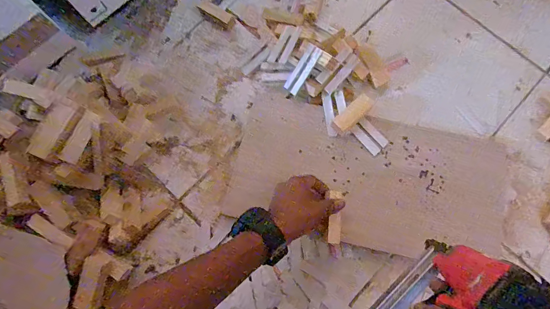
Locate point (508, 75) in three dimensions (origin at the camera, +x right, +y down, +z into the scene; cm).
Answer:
(41.0, -13.9, 55.3)

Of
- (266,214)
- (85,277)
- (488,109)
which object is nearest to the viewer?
(266,214)

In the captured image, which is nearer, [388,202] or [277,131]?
[388,202]

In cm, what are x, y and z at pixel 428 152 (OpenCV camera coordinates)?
(24.3, -0.4, 50.7)

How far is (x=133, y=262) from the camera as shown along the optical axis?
1.653ft

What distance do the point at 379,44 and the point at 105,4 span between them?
0.466m

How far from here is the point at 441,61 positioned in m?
0.568

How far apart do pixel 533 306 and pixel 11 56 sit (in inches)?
28.30

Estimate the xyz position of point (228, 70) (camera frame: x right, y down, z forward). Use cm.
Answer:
(-7.9, -14.5, 59.1)

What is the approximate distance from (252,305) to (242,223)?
15.5cm

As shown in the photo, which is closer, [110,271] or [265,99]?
[110,271]

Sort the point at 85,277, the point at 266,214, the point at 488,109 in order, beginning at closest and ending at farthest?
the point at 266,214 → the point at 85,277 → the point at 488,109

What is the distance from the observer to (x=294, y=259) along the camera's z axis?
49.2cm

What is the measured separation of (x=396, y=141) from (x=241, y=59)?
0.976ft

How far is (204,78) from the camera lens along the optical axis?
593mm

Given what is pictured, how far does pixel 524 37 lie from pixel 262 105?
0.486 m

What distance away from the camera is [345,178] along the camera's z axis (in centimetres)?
51.0

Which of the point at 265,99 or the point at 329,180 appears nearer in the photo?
the point at 329,180

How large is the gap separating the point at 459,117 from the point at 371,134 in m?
0.160

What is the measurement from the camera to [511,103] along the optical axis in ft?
1.756

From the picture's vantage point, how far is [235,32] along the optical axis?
0.607m

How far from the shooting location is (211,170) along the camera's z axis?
1.813ft

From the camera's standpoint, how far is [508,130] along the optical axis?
1.711ft
